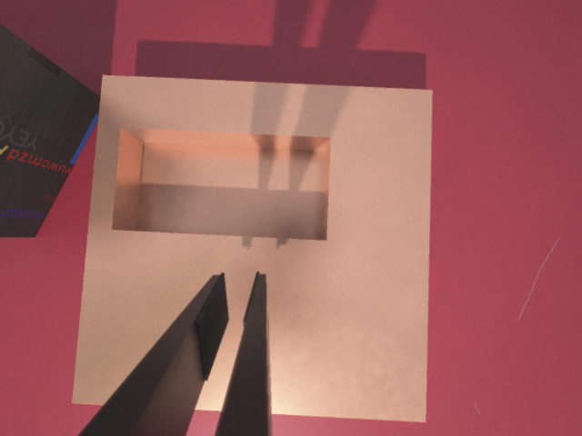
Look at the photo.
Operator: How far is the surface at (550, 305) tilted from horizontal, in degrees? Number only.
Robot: 0
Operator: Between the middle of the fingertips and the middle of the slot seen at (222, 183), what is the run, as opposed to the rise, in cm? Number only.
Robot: 4.0
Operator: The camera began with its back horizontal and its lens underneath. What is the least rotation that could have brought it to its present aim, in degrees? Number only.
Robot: 4
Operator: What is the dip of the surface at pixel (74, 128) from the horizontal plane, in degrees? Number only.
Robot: 90
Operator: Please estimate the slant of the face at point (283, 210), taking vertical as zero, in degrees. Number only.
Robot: 90
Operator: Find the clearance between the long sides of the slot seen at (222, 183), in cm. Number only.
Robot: 3.9
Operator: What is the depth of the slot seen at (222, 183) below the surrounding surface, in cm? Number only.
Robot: 1.8
